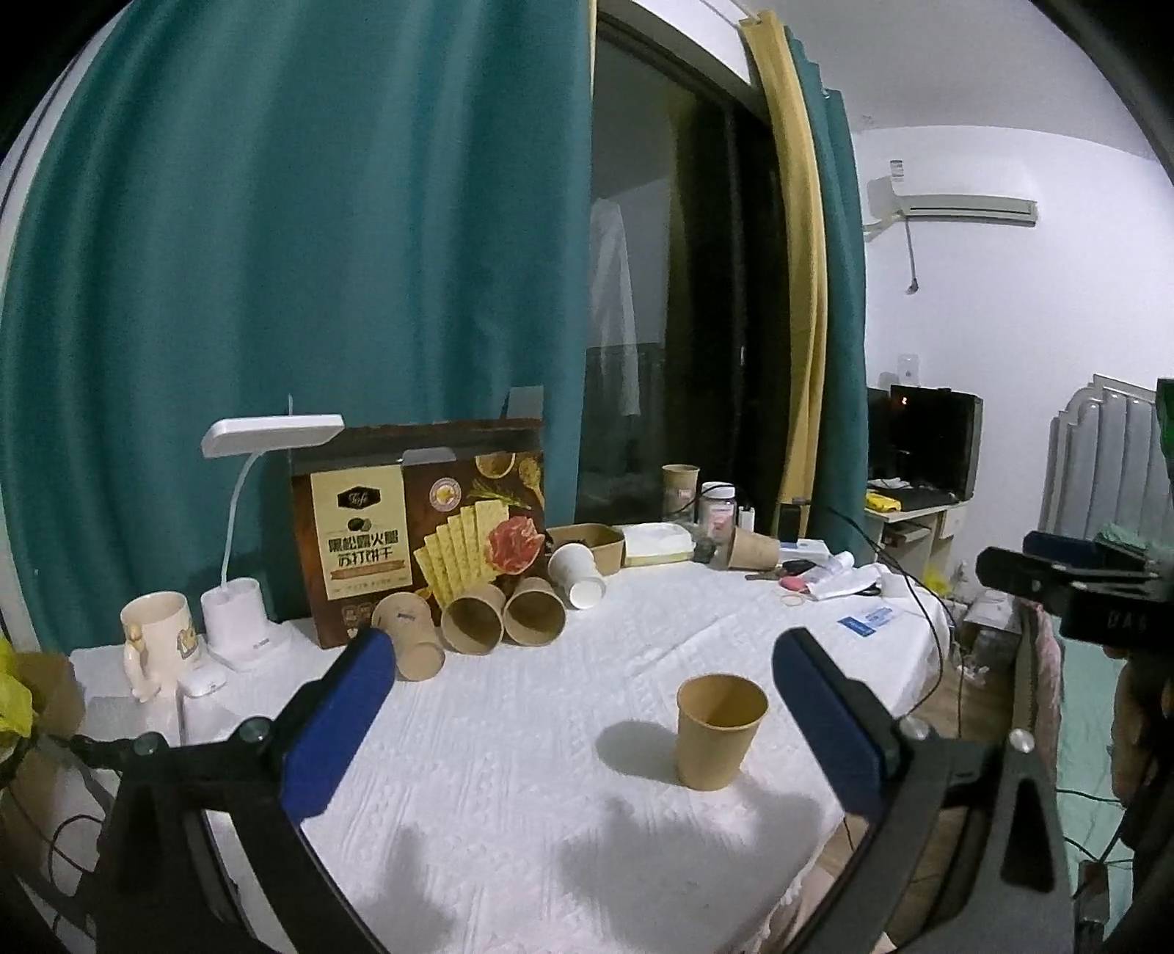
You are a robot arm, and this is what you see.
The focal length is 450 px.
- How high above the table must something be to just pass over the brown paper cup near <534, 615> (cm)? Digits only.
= 6.9
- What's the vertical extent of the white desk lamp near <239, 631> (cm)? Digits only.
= 28.2
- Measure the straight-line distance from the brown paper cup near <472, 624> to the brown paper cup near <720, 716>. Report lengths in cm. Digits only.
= 33.1
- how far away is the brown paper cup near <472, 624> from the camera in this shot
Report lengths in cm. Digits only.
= 54.4
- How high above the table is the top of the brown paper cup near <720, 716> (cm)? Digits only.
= 8.0
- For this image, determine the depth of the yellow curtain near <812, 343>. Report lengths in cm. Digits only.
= 107.5
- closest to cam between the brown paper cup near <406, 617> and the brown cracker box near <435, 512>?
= brown paper cup
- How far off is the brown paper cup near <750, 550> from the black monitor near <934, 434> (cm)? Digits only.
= 152.3
